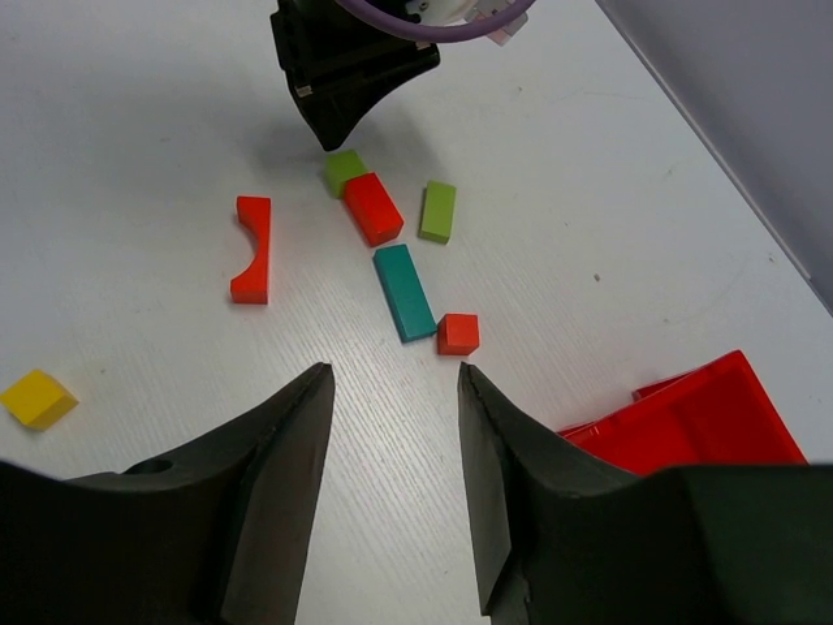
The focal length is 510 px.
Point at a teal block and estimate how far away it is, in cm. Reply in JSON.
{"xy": [414, 322], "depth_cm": 38.4}
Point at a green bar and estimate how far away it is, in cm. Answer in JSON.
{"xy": [437, 211], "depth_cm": 42.1}
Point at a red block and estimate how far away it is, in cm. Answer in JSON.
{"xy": [371, 207], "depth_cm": 39.4}
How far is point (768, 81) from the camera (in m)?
0.49
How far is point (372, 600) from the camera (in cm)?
32.5
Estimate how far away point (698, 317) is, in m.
0.46
